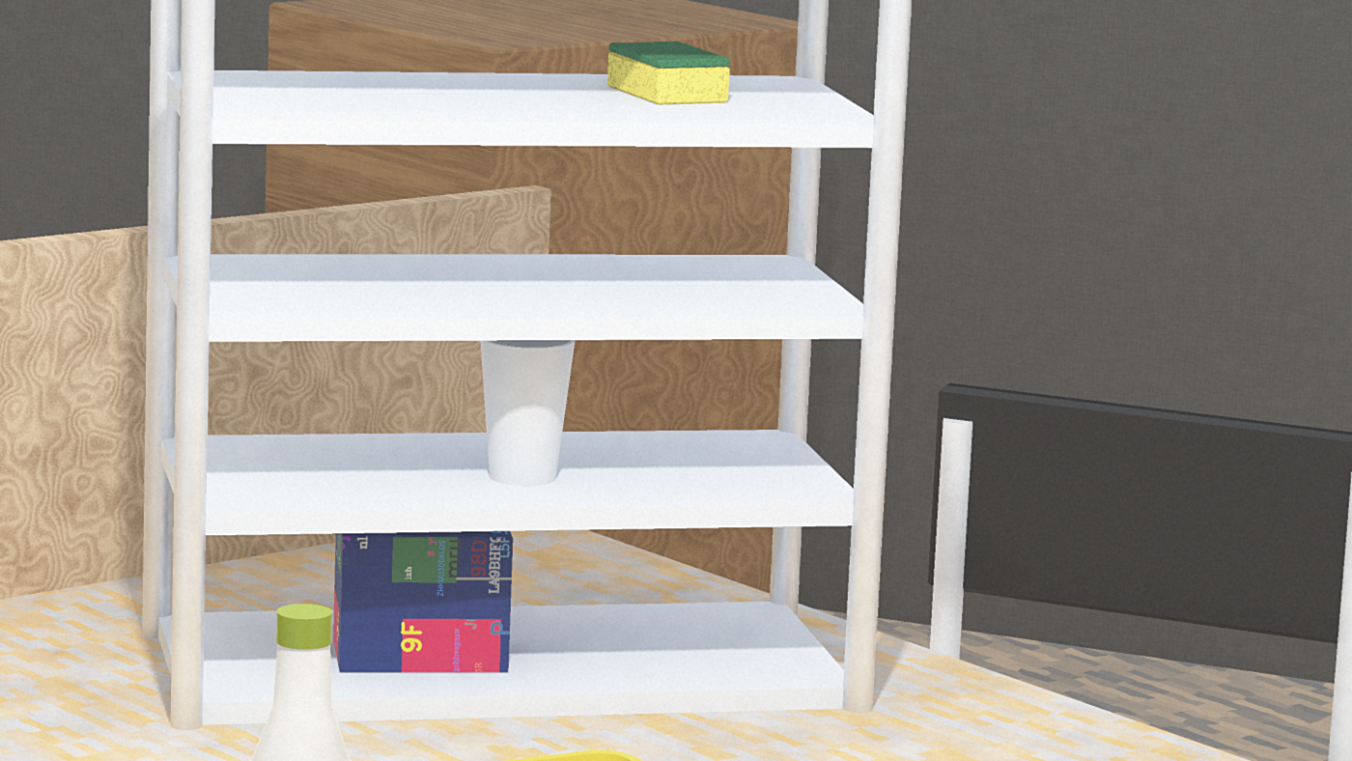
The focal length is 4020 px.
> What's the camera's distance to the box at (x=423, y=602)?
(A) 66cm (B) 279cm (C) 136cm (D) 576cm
B
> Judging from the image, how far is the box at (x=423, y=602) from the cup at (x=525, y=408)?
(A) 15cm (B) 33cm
A
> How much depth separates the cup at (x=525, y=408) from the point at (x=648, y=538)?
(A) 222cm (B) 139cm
A
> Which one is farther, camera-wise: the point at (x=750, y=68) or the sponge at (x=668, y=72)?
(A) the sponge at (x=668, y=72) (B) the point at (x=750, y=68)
B
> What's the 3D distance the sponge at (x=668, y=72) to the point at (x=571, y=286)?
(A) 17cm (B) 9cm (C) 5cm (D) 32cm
A
